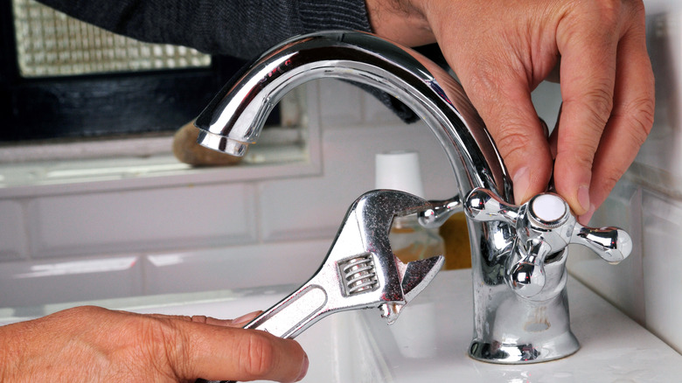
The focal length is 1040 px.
From the viewpoint of this photo, the chrome faucet is 457mm away.
The distance between the lens and the faucet handle at (543, 235) is 425mm.
